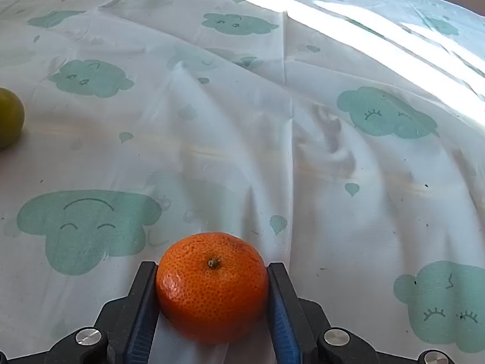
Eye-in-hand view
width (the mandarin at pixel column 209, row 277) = 3.5 cm
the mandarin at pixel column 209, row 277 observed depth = 10.0 cm
